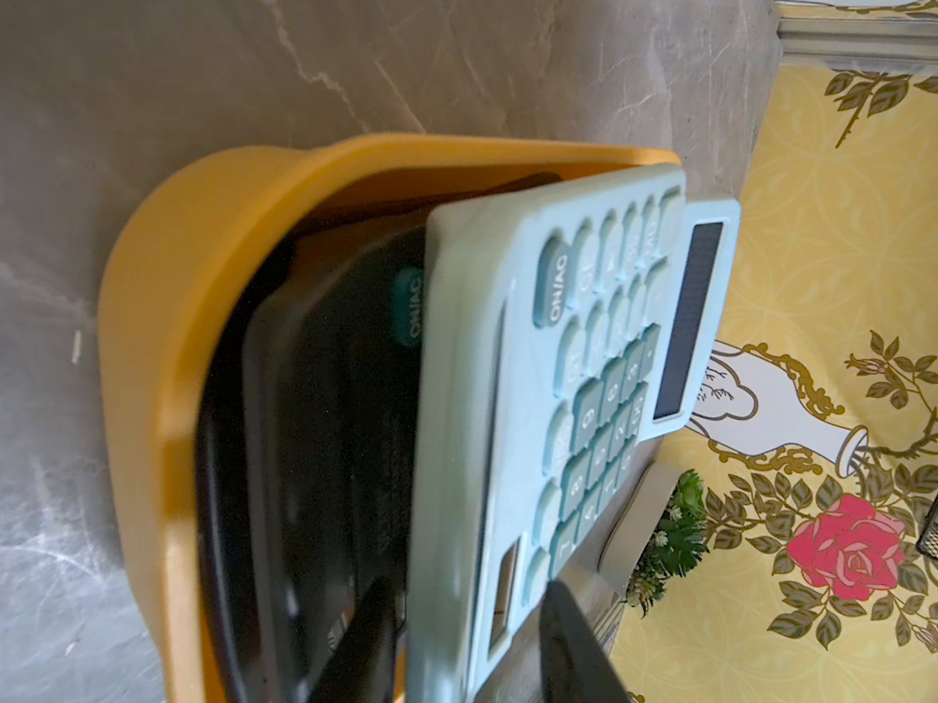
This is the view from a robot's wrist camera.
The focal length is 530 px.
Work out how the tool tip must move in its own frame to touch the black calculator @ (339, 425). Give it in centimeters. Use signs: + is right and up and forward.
(-2.3, 2.7, 1.6)

